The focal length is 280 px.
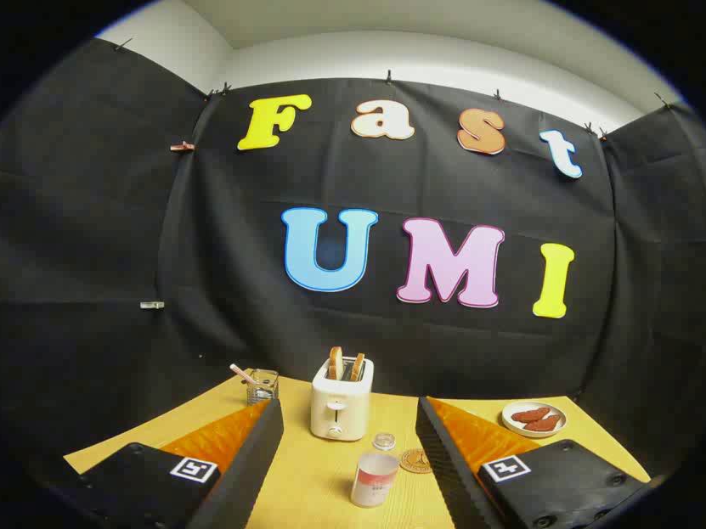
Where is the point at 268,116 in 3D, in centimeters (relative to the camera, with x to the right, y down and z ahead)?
(-35.4, -73.0, 99.1)

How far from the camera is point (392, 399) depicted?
70.3 cm

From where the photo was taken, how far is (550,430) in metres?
0.429

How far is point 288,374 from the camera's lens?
33.71 inches

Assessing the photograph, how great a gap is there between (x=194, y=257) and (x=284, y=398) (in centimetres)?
67.2

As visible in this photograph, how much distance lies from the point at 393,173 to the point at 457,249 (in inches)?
14.53

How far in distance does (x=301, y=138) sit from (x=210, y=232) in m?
0.530

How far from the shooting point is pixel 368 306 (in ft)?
2.839

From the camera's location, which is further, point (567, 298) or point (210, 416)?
point (567, 298)

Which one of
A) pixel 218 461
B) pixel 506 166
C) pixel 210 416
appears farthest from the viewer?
pixel 506 166

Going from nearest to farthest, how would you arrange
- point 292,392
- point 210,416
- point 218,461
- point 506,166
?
point 218,461, point 210,416, point 292,392, point 506,166

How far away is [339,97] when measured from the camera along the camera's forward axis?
3.241ft

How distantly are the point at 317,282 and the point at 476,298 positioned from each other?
1.703ft

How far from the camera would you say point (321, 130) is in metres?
0.968

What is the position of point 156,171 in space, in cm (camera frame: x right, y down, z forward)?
(-77.4, -44.5, 84.8)

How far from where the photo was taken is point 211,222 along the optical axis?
0.924 m

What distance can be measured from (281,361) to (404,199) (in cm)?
75.1

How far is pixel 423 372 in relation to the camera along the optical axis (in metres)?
0.822

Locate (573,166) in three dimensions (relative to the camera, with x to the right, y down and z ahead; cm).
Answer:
(97.4, -54.0, 87.2)

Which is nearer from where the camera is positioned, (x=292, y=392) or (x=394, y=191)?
(x=292, y=392)

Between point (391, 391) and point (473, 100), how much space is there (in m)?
1.406

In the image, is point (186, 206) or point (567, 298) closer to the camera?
point (567, 298)

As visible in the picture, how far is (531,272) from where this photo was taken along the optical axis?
0.829 m
